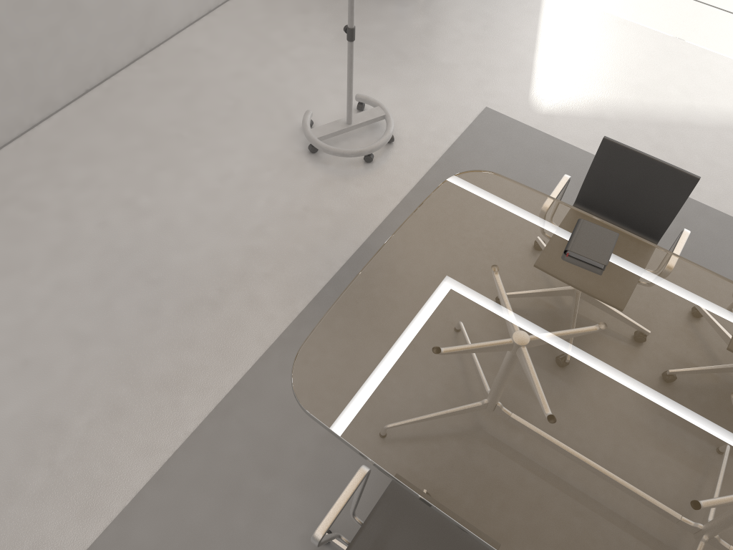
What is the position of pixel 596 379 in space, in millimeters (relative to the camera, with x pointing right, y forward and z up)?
(770, 2123, -348)

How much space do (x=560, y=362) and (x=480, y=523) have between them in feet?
2.03

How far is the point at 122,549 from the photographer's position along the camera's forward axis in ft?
7.97

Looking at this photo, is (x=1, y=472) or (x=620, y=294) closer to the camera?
(x=620, y=294)

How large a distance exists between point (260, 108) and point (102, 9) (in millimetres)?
1083

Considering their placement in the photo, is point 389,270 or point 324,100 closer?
point 389,270

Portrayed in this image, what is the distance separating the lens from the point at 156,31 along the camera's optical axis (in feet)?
13.9

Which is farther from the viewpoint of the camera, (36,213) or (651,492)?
(36,213)

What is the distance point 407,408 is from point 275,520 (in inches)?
34.4

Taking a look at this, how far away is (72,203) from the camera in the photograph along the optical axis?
3.45m

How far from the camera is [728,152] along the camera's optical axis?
3.88m

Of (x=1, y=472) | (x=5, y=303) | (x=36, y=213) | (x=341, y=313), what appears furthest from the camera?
(x=36, y=213)

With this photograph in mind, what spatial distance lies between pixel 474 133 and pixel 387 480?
221 cm

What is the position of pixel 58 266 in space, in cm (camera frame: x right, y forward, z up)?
(-155, 320, 5)

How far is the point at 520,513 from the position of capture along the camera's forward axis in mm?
1855

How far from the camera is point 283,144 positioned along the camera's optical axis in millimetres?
3779

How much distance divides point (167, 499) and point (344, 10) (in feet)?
11.7

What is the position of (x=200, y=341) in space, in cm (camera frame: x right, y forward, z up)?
(-78, 298, -31)

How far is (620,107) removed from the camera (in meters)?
4.09

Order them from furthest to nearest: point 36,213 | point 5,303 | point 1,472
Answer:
point 36,213
point 5,303
point 1,472

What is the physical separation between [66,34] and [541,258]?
9.93 feet

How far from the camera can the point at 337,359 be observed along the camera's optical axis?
2131mm

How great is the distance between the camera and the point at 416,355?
2.15 metres
